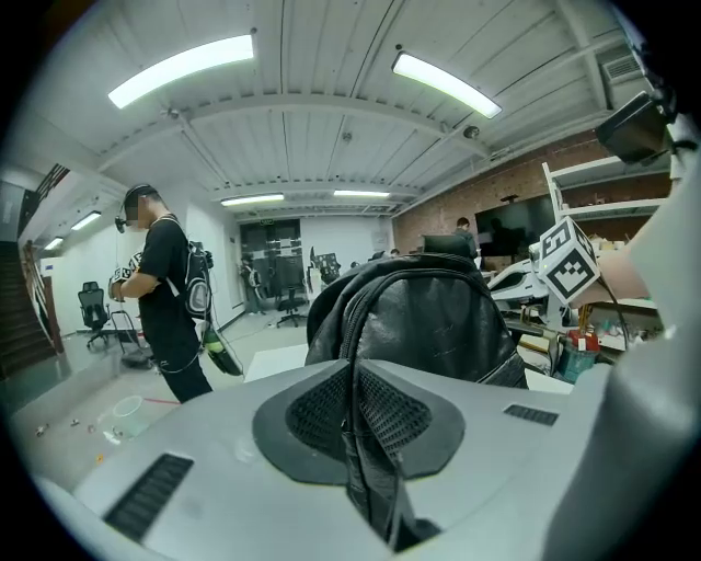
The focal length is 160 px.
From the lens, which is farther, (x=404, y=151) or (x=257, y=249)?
(x=257, y=249)

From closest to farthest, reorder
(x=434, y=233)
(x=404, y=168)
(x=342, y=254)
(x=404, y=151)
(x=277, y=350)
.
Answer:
1. (x=277, y=350)
2. (x=404, y=151)
3. (x=404, y=168)
4. (x=434, y=233)
5. (x=342, y=254)

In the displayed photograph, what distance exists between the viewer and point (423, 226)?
401.5cm

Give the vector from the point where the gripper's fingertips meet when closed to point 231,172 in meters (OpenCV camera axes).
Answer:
(-2.135, -1.907, 2.067)

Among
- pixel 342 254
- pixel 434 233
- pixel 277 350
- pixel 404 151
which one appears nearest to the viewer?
pixel 277 350

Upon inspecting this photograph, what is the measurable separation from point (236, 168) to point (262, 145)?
2.489ft

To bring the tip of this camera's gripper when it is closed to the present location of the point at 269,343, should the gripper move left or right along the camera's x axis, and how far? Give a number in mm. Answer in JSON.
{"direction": "left", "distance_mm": 1325}

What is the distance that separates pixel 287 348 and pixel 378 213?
15.876 ft

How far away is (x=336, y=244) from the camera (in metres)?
4.58

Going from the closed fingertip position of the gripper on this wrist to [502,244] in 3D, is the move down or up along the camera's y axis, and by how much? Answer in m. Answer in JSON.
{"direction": "up", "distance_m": 0.560}

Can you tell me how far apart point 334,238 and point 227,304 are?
3.17 metres

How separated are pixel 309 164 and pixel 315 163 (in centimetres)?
11.7

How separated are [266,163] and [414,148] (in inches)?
96.18

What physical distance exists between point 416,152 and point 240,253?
475.7cm

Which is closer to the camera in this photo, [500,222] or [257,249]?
[500,222]

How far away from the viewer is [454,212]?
3.04 meters

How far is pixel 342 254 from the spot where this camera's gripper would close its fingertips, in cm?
460.4

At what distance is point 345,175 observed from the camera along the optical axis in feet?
10.05

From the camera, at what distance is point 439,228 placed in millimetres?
3504

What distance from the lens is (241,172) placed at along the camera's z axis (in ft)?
7.45

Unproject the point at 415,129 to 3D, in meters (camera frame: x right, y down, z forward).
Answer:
(0.844, -2.098, 1.772)

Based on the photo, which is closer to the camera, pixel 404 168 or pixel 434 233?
pixel 404 168

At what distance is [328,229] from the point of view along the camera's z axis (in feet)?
14.69

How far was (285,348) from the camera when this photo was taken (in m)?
0.52

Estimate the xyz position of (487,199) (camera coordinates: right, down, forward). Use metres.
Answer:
(2.297, -1.386, 2.259)

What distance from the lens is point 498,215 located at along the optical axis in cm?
187.4

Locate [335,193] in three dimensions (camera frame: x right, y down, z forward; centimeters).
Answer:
(-39.0, -174.5, 311.4)
